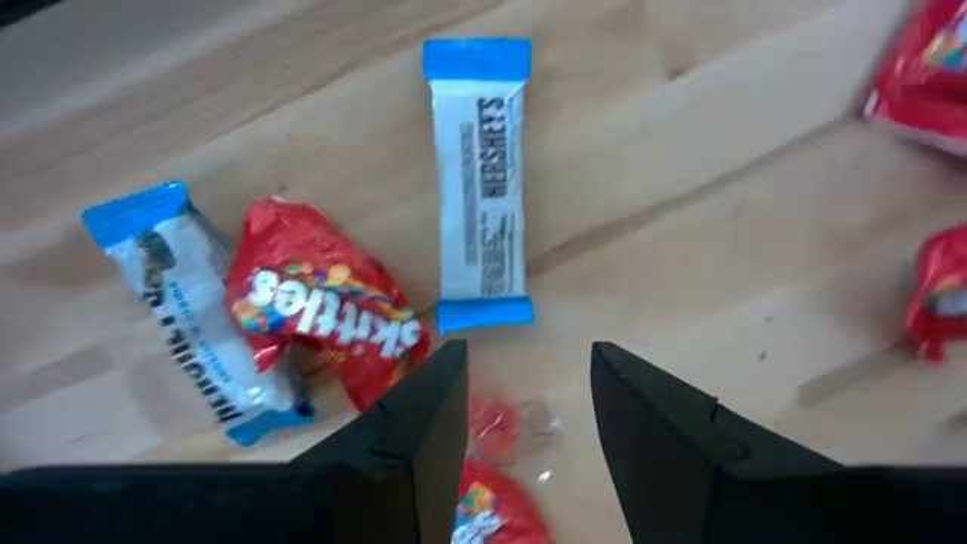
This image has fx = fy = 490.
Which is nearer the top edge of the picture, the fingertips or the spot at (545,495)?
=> the fingertips
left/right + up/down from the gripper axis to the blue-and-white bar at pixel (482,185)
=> 1.2 cm left and 3.0 cm up
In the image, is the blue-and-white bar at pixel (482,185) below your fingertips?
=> no
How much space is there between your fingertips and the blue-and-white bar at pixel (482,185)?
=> 6.7 cm
